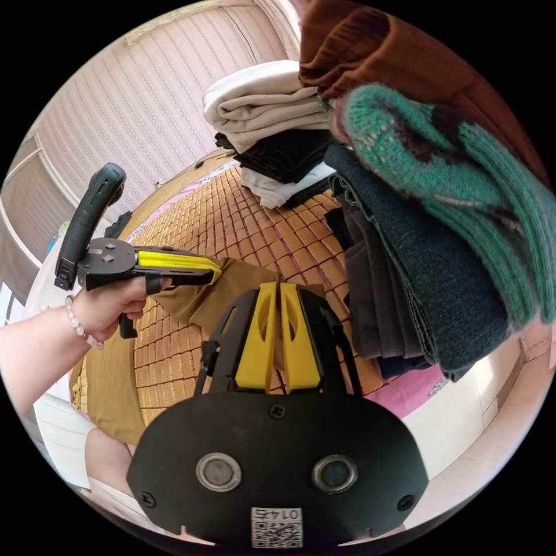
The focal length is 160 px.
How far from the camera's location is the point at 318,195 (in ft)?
1.01

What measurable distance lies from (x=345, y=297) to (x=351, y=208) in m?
0.11

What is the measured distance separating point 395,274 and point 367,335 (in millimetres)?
64

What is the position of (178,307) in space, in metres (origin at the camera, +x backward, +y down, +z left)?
(-0.266, 0.045, 0.188)

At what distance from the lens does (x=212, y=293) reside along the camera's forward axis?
251mm

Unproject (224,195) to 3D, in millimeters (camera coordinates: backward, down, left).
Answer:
(-467, -284, 180)

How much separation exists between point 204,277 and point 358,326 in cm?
19.8

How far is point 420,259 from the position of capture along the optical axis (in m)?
0.07

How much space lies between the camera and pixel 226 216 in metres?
0.38

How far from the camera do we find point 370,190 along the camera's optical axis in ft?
0.33

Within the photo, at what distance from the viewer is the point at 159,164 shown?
1.00 metres

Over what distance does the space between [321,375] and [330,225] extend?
9.36 inches

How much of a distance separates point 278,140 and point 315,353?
29.6cm

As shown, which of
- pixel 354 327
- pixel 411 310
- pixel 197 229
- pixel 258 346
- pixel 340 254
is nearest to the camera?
pixel 258 346

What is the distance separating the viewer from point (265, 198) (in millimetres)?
325

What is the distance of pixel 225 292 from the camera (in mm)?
244

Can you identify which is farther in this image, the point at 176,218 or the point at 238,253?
the point at 176,218

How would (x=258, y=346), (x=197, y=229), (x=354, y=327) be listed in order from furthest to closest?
1. (x=197, y=229)
2. (x=354, y=327)
3. (x=258, y=346)

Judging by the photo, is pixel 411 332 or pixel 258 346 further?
pixel 411 332

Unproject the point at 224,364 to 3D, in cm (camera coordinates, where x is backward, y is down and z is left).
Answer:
(-6.3, 3.5, 2.4)

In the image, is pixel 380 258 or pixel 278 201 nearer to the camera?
pixel 380 258

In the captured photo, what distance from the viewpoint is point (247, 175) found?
0.39 meters
